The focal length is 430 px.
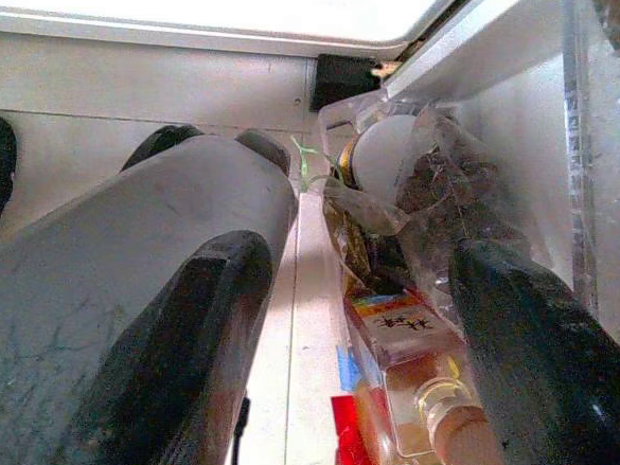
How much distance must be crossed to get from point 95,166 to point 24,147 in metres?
0.08

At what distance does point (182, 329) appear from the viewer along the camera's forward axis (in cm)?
6.6

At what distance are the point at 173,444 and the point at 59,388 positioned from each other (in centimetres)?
3.1

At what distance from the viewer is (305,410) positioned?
59.0cm

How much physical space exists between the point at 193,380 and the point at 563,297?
0.196 feet

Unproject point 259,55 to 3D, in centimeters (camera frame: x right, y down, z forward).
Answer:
(-6.4, -22.2, 53.4)

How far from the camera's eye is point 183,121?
53.6 centimetres

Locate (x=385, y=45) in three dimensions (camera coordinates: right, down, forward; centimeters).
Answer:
(8.3, -20.8, 46.8)

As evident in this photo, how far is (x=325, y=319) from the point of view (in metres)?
0.58

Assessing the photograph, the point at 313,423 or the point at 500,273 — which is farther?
the point at 313,423

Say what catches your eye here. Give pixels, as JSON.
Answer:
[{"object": "white round lid", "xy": [387, 153]}, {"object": "clear plastic door bin", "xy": [572, 131]}, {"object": "crinkled transparent bag", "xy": [445, 184]}]

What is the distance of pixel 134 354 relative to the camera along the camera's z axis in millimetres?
63

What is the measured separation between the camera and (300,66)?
1.770ft

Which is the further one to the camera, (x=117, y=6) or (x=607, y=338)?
(x=117, y=6)

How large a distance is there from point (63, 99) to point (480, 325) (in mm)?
575

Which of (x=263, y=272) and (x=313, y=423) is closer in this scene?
(x=263, y=272)

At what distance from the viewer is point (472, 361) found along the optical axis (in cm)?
9.2

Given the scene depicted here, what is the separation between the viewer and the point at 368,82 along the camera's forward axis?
509 mm
